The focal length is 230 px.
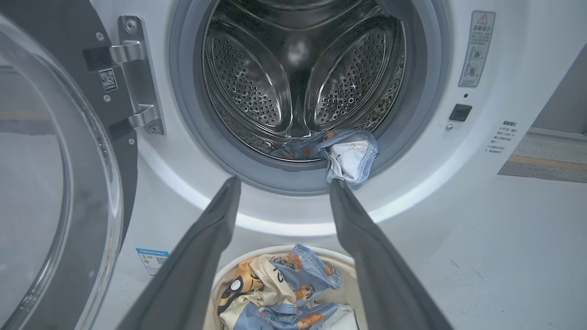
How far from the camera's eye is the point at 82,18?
179 mm

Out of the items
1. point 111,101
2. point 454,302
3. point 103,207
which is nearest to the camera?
point 103,207

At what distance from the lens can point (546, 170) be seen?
110.2 cm

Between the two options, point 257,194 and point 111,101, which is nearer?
point 111,101

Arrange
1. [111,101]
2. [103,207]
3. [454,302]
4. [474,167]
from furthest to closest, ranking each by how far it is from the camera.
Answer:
[454,302] → [474,167] → [111,101] → [103,207]

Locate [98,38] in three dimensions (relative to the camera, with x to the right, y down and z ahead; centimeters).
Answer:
(-17.7, -11.1, 19.8)

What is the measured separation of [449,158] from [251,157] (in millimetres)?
311

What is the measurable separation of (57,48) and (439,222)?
0.527 m

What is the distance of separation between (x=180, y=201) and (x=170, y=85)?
18.6 cm

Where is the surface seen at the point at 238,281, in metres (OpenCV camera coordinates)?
(-0.085, 0.194, 0.355)

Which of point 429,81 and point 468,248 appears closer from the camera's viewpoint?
point 429,81

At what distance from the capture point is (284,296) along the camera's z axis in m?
0.364

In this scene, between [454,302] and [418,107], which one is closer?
[418,107]

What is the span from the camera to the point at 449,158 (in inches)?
12.89

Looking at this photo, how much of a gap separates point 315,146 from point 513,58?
11.30 inches

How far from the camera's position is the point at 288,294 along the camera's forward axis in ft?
1.185

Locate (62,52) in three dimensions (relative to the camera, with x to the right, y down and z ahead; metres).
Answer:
(-0.180, -0.084, 0.167)

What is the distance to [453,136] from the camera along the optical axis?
31.1 centimetres

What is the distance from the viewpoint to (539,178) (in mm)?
1059

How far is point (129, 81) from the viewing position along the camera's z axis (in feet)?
0.838

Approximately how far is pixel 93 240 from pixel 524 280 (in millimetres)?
981

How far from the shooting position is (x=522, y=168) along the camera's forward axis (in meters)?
1.117

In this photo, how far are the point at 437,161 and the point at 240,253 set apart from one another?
37.7cm
